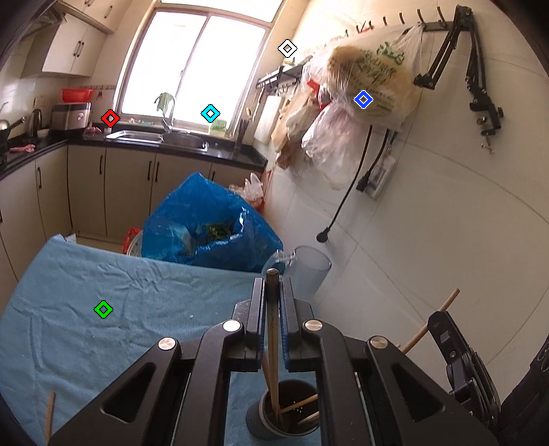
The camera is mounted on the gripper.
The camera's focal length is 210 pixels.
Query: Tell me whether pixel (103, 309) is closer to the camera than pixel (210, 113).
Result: Yes
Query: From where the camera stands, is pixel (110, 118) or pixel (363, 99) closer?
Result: pixel (363, 99)
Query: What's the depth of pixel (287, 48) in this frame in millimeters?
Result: 1341
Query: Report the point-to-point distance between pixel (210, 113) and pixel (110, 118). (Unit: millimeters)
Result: 869
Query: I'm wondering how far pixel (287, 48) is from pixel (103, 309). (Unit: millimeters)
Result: 2088
